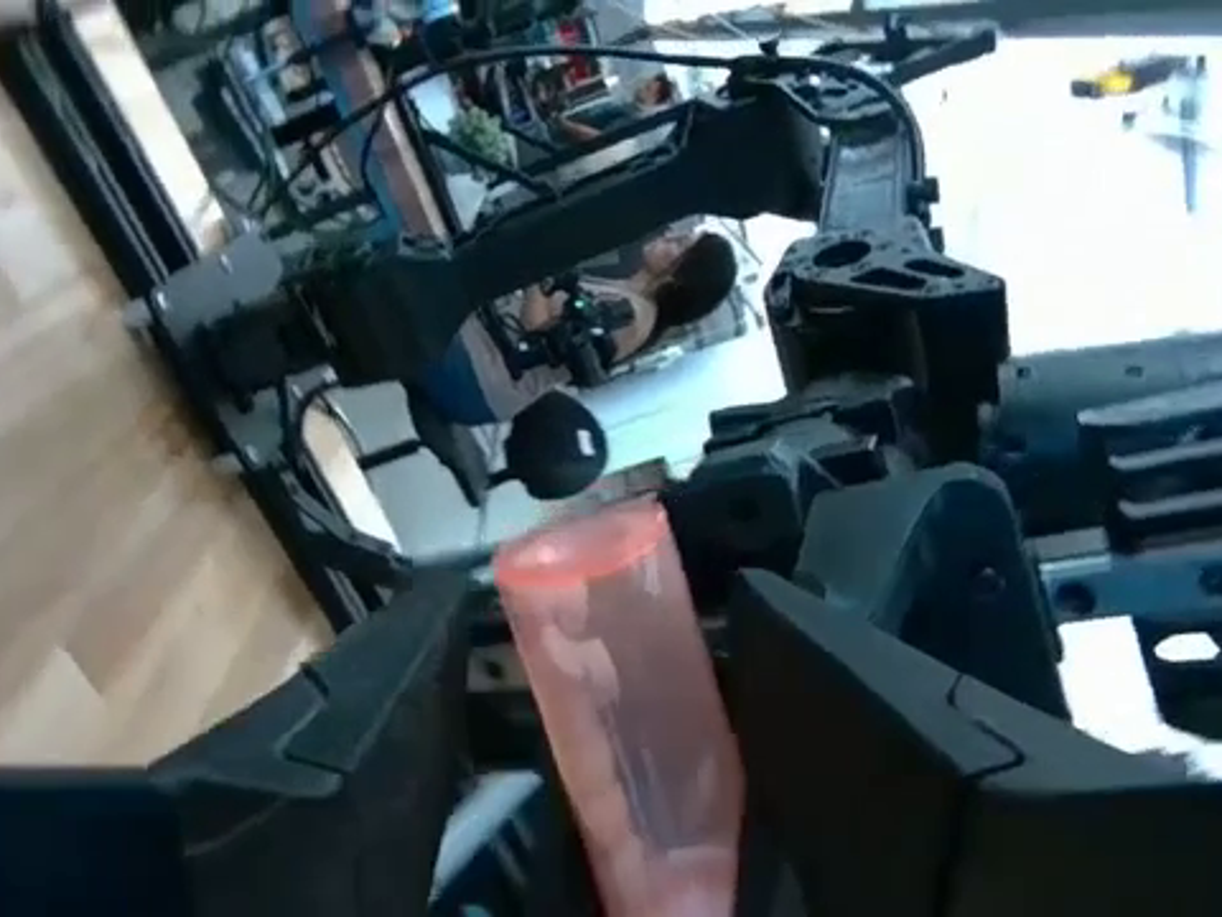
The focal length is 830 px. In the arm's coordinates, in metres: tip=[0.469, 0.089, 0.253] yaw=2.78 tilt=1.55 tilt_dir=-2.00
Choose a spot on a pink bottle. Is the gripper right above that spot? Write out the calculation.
Pink bottle: pixel (596, 701)
Where the gripper would land: left of the picture
Gap right in the picture ≈ 0.004 m
Gap up in the picture ≈ -0.013 m
Picture right, in the arm's axes = (cos(yaw), sin(yaw)) = (cos(2.78), sin(2.78)) = (-0.935, 0.354)
Picture up, in the arm's axes = (-sin(yaw), cos(yaw)) = (-0.354, -0.935)
Move = gap right × picture right + gap up × picture up = 0.004 × (-0.935, 0.354) + (-0.013) × (-0.354, -0.935) = (0.001, 0.014) m
New position = tip + move = (0.469, 0.089) + (0.001, 0.014) = (0.470, 0.103) m
Distance to move = √(0.001² + 0.014²) = 0.014 m
Lined up (within 0.02 m)? 0.014 < 0.02, so yes
